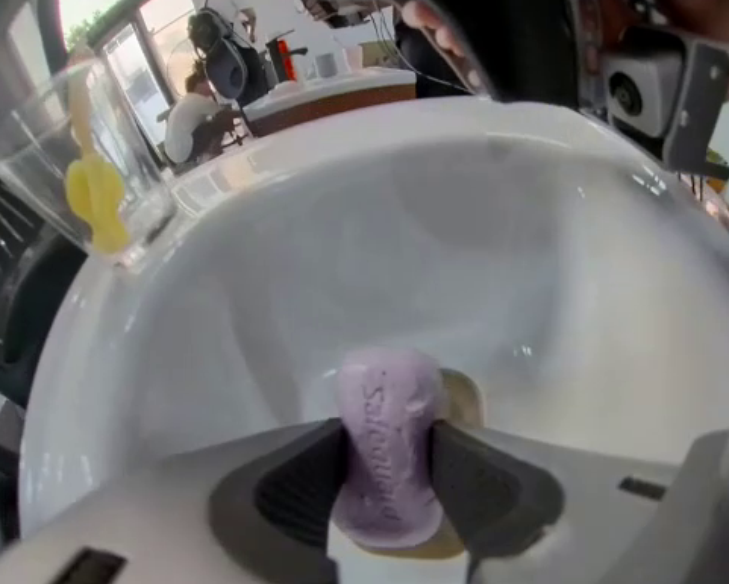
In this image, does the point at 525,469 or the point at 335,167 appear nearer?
the point at 525,469

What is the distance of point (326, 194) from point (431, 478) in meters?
0.18

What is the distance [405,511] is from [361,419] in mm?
54

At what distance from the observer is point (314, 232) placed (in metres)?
0.16

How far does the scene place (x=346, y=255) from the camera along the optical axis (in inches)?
6.61

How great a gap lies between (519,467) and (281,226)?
7.17 inches

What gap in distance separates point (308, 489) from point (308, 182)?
0.551 ft

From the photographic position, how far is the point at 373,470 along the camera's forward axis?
87 millimetres

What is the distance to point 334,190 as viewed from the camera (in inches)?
5.86

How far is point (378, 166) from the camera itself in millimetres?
141

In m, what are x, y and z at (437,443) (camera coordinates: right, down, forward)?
(0.031, 0.067, 0.086)

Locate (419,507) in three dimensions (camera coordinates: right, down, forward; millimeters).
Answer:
(24, 103, 81)

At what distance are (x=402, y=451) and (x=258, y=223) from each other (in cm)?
16.6

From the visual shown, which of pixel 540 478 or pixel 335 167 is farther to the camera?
pixel 335 167

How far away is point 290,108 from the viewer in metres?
0.45

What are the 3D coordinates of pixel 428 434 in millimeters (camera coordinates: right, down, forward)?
(28, 64, 89)

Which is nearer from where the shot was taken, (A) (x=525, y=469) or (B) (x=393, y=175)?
(A) (x=525, y=469)

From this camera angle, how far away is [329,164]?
143 mm

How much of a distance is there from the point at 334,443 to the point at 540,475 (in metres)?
0.08

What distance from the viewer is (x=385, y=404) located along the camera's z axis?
90 millimetres

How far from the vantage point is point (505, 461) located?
2.09 inches
